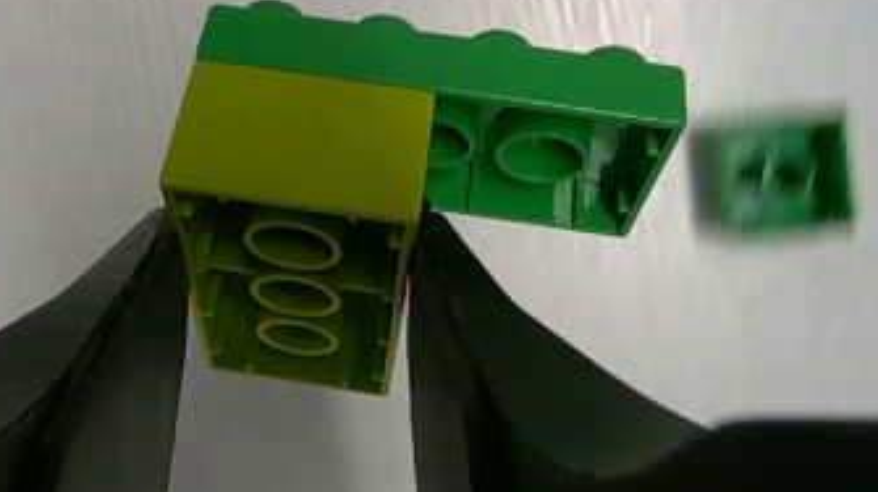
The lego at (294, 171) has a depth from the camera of 0.124 m.
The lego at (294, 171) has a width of 0.031 m.
